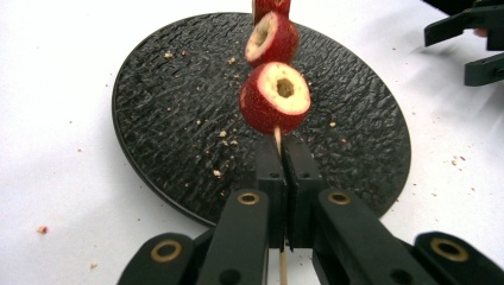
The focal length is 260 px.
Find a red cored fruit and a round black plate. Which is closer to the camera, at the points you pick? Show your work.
Red cored fruit: at (275, 100), depth ≈ 9.7 cm
Round black plate: at (175, 111), depth ≈ 17.0 cm
Depths: 9.7 < 17.0
Closer to the camera: red cored fruit
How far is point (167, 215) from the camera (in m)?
0.14
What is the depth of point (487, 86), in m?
0.30
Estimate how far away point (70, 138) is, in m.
0.16
